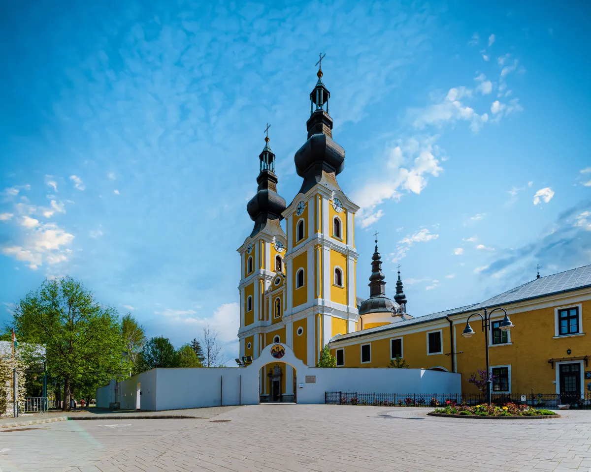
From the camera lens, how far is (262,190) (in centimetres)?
5381

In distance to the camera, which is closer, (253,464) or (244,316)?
(253,464)

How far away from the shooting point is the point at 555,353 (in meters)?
21.1

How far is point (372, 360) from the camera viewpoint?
32.8 metres

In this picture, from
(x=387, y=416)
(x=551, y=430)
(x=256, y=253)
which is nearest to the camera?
(x=551, y=430)

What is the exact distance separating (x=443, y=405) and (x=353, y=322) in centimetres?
1918

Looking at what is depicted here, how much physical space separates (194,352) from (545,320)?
5086 centimetres

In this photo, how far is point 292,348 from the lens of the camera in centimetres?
4000

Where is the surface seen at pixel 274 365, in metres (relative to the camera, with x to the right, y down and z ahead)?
(-2.00, 12.43, 41.72)

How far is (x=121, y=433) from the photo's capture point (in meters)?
12.8

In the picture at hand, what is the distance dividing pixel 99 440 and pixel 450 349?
2110cm

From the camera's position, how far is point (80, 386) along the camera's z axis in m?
34.1

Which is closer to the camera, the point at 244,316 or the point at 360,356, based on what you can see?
the point at 360,356

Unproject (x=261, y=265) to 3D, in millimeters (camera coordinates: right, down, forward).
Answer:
(-3843, 3338, 49625)

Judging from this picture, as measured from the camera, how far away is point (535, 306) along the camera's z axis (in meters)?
22.5

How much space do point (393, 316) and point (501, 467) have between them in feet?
155

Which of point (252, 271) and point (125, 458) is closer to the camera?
point (125, 458)

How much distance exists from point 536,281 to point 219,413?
62.0ft

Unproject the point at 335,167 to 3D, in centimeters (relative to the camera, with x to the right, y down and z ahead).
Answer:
(401, -695, 4409)

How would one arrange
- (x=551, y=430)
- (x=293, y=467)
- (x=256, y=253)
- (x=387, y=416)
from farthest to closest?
(x=256, y=253) → (x=387, y=416) → (x=551, y=430) → (x=293, y=467)

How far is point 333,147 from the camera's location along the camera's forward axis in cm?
4372

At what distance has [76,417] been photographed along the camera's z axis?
2150 centimetres

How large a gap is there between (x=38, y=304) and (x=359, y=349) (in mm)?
23630
